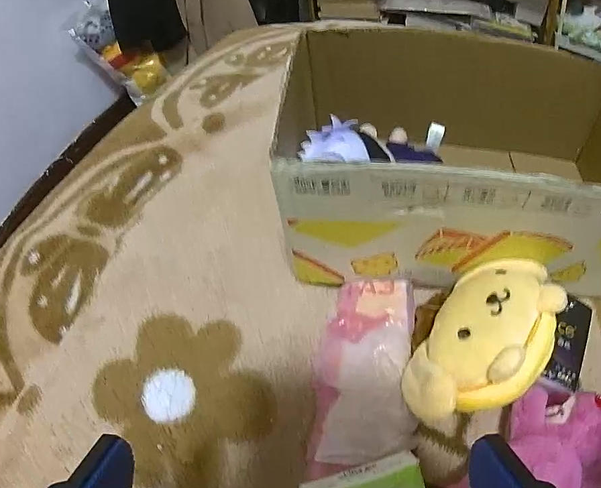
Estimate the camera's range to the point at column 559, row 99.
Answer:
27.1 centimetres
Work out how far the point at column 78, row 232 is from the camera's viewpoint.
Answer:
33.8 centimetres
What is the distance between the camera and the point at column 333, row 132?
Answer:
26.5 centimetres
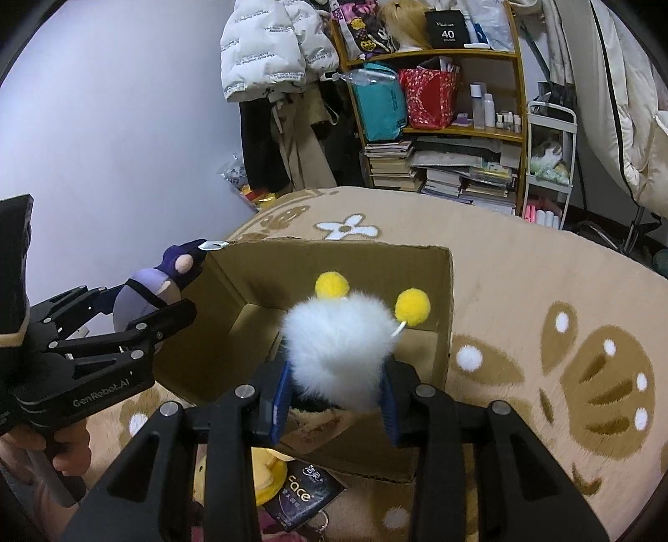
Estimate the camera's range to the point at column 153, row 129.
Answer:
80.0 centimetres
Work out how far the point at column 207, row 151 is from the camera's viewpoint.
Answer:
103.8 centimetres
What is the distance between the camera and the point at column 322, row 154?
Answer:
106.2 centimetres
